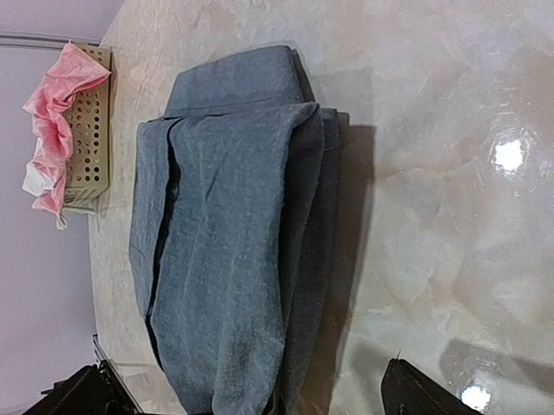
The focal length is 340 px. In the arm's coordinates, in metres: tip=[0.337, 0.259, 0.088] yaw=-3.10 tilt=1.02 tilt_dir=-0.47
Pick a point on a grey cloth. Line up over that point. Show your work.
Grey cloth: at (233, 218)
Spot straight below the gripper: (386, 327)
Gap right in the picture ~ -0.049 m
Gap up in the picture ~ 0.052 m
Picture right, in the arm's axes = (cos(yaw), sin(yaw)) = (cos(-3.10), sin(-3.10)) = (-0.999, -0.042)
Picture up, in the arm's axes = (-sin(yaw), cos(yaw)) = (0.042, -0.999)
Move = gap right * picture right + gap up * picture up = -0.049 * (-0.999, -0.042) + 0.052 * (0.042, -0.999) = (0.051, -0.050) m
New position = tip + move = (0.337, 0.259) + (0.051, -0.050) = (0.388, 0.209) m
Distance to move = sqrt(0.051**2 + (-0.050)**2) = 0.071 m
Already lined up (within 0.02 m)? 0.071 >= 0.02, so no
